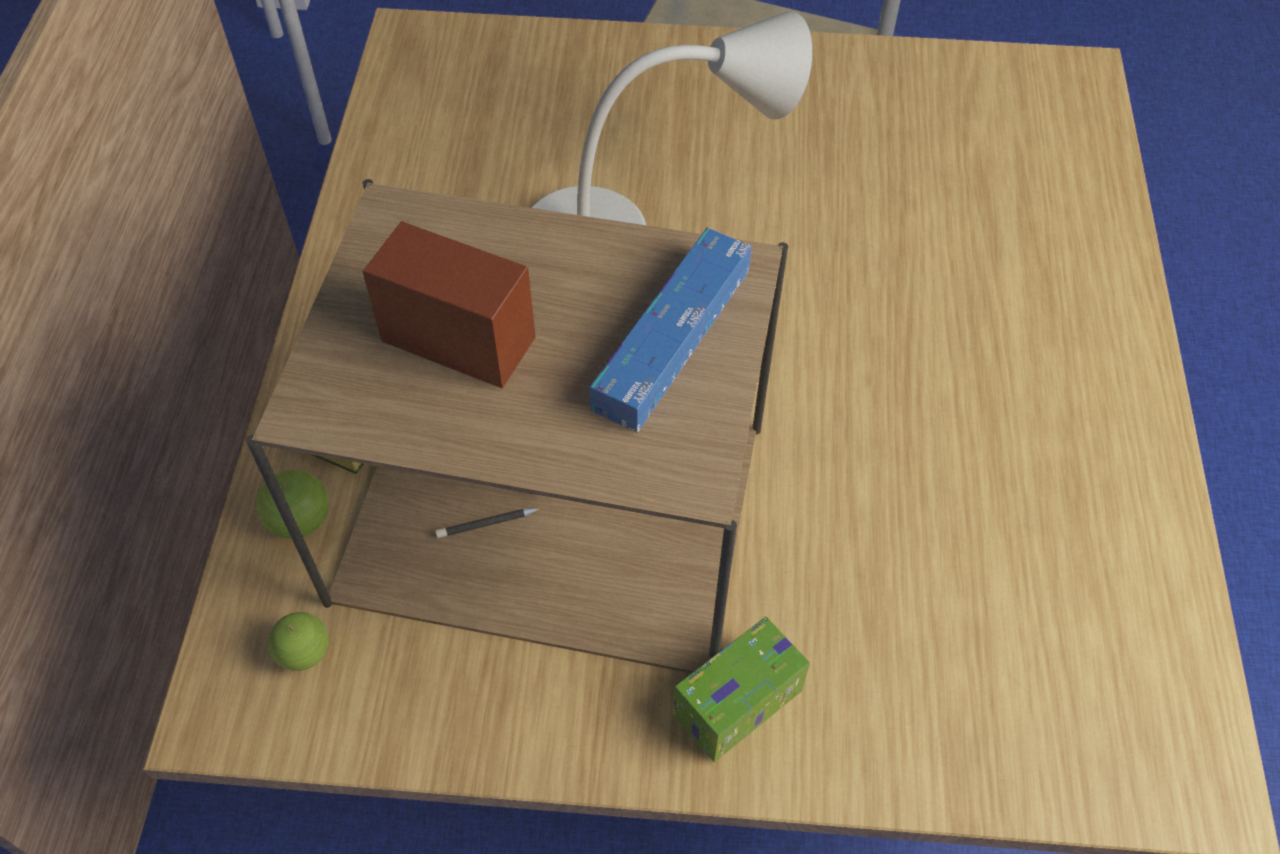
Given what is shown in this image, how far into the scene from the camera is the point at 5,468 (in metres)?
1.433

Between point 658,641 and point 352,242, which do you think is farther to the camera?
point 658,641

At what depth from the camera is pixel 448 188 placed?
1.691 meters

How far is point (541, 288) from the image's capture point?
117.8 centimetres

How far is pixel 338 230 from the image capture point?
5.409 feet

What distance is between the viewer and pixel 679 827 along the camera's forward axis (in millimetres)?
1879

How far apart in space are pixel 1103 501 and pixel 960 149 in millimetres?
569

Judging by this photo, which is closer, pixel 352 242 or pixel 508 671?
pixel 352 242

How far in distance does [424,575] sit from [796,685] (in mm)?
415

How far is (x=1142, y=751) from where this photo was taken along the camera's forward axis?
4.134 ft

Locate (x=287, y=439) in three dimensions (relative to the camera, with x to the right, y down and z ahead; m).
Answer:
(-0.304, 0.011, 1.083)

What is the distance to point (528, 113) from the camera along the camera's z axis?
1.773 m

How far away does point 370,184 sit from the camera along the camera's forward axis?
125.2cm

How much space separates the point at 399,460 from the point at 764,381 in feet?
1.541

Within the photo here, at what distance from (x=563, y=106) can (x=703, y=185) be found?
0.248 m

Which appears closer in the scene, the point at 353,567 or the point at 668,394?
the point at 668,394

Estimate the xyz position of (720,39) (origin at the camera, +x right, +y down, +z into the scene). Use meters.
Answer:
(0.093, -0.445, 1.443)
